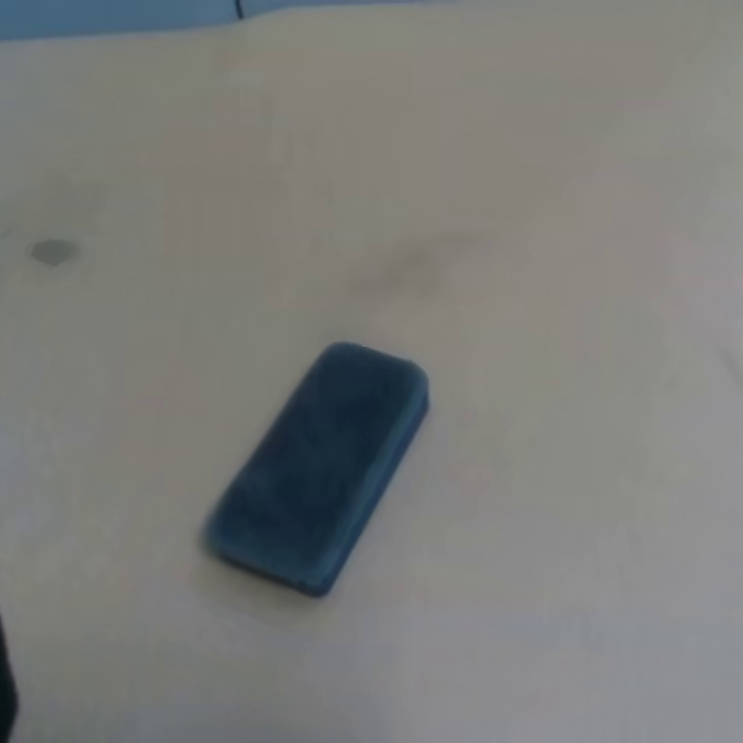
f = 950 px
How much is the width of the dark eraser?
5.9 cm
